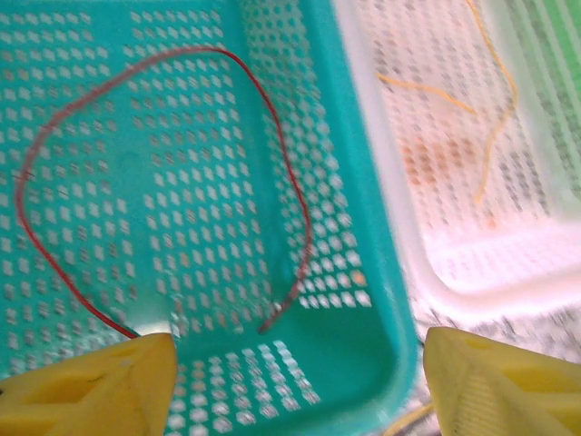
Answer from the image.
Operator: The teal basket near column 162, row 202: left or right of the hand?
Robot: left
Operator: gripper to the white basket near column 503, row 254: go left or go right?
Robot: right
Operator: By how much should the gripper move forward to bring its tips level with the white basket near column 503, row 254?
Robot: 7.7 in
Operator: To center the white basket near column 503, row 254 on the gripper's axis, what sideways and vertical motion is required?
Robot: 7.2 in right, 3.6 in down
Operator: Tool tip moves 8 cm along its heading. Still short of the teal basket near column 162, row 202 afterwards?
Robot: yes
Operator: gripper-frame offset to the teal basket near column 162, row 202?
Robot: 3.8 in left, 1.1 in down, 6.4 in forward
